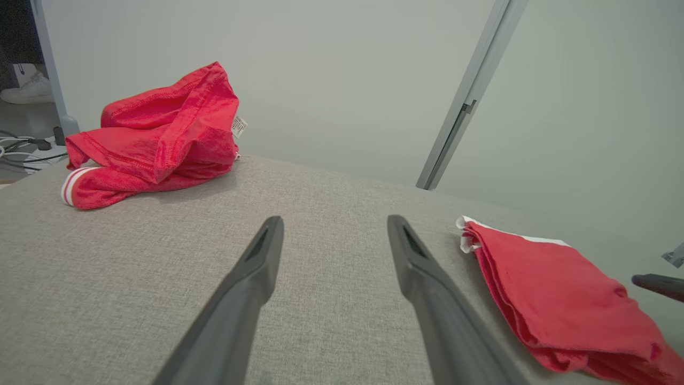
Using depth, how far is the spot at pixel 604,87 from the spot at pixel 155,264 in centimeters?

About 96.4 centimeters

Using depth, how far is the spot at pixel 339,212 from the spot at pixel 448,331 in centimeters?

About 25.6 centimeters

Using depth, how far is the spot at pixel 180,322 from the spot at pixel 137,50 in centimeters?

About 69.1 centimeters

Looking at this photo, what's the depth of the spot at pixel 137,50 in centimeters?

About 57.2 centimeters

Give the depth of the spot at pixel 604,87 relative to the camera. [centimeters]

About 61.8 centimeters

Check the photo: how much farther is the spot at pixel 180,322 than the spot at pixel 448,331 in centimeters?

About 10.9 centimeters

